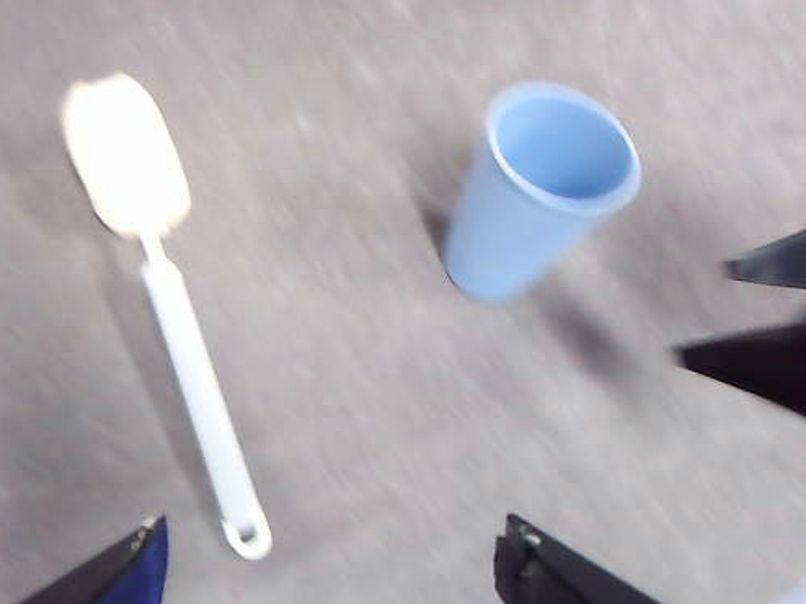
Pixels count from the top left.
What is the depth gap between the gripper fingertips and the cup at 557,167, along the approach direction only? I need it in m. Approximately 0.341 meters.
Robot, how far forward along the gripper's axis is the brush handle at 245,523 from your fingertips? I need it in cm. 20.5 centimeters along the approach axis.
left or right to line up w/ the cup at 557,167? Should be right.
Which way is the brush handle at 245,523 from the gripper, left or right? It's left for the brush handle at 245,523.
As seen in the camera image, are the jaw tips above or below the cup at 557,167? The jaw tips appear below the cup at 557,167 in the camera image.
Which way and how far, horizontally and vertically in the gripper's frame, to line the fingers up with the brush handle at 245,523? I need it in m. Move 0.044 meters to the left and 0.117 meters down.
